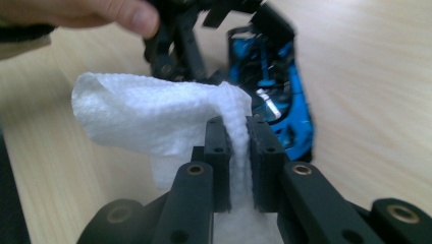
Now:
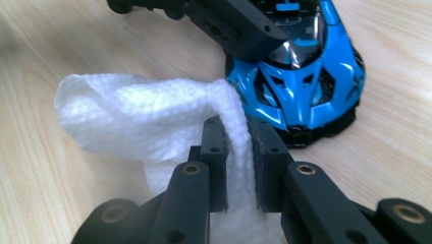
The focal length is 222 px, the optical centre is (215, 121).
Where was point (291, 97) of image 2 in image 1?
hidden
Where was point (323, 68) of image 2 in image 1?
[288, 125]
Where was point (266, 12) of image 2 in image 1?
[252, 85]
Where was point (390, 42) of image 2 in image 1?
[343, 101]
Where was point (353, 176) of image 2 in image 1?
hidden
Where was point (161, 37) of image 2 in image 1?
hidden
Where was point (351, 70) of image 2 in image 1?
[307, 126]
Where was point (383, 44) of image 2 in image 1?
[338, 103]
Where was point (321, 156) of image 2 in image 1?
hidden
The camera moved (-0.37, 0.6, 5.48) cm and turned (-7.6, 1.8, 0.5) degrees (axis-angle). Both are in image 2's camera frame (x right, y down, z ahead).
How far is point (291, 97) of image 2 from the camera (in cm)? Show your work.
Match in image 1: hidden, so can't triangulate
Depth by eye ~ 10.3 cm
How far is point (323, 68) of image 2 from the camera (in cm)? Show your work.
Match in image 1: (288, 125)
Lens distortion: small
With the camera's turn undone = (288, 125) rotated by (7.6, -1.8, -0.5) degrees = (281, 95)
Disparity in x = 281 - 323 = -42 px
Pixels from centre = 281 - 215 = 66 px
Depth = (focal length * move right - pixels from centre * move ahead) / disparity = (222 * (-0.37) - 66 * 5.48) / (-42) = (-82.14 - 361.68) / (-42) = -443.82 / (-42) = 10.6 cm
